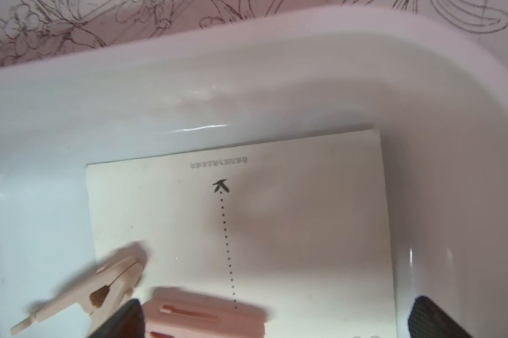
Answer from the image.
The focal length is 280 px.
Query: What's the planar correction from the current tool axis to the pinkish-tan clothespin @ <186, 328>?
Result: 4.0cm left, 3.3cm down
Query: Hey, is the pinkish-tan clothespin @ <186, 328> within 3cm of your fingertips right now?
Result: No
